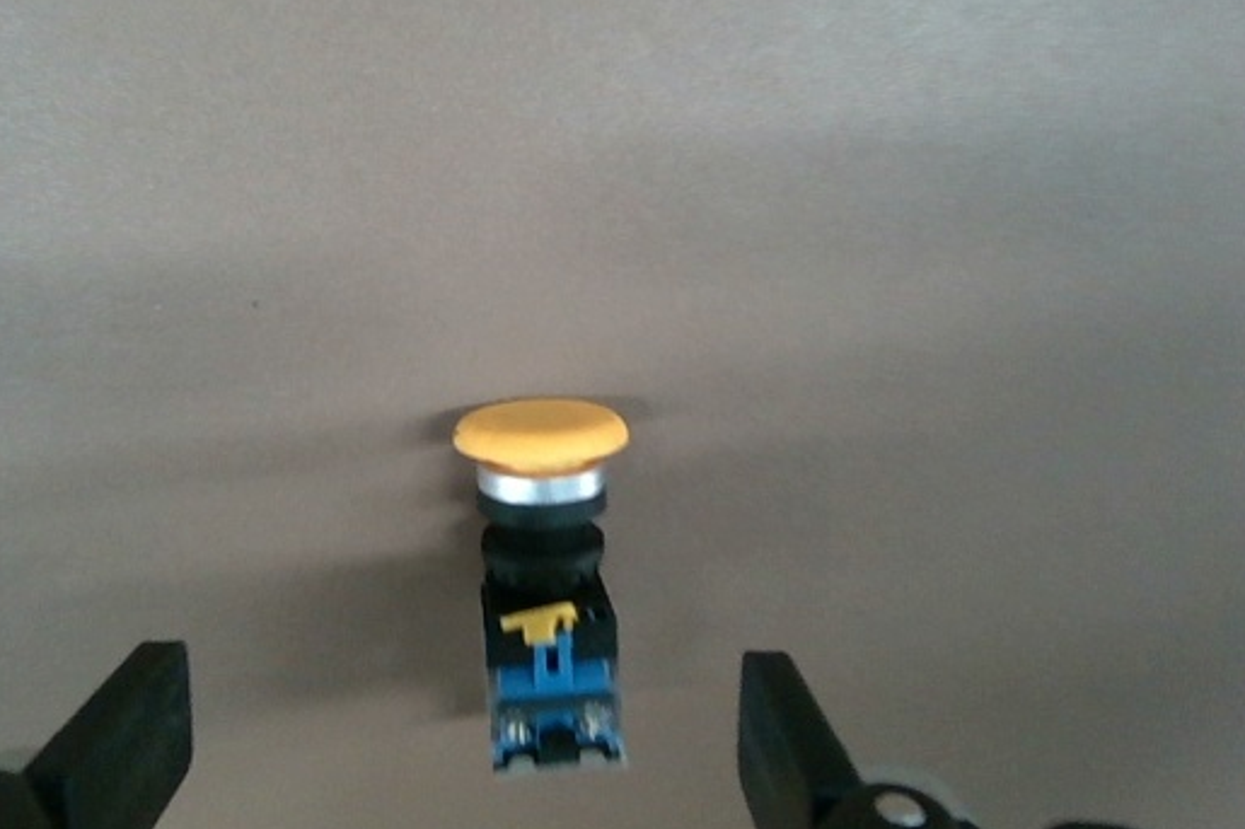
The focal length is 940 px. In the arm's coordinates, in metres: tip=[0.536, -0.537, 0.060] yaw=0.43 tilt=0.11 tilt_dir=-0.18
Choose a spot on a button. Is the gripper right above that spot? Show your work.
Button: at (542, 583)
Spot straight below the gripper: (458, 563)
Offset right in the image: about 0.018 m
Offset up in the image: about 0.007 m (measured in the arm's xy plane; from this camera angle, the point appears below the landing spot)
Image right, in the arm's axes = (cos(yaw), sin(yaw)) = (cos(0.43), sin(0.43)) = (0.909, 0.417)
Image up, in the arm's axes = (-sin(yaw), cos(yaw)) = (-0.417, 0.909)
Move = offset right * image right + offset up * image up = 0.018 * (0.909, 0.417) + 0.007 * (-0.417, 0.909) = (0.013, 0.014) m
Goal = tip + move = (0.536, -0.537) + (0.013, 0.014) = (0.549, -0.523) m
Distance to move = sqrt(0.013^2 + 0.014^2) = 0.019 m
Lined up (within 0.02 m)? 0.019 < 0.02, so yes
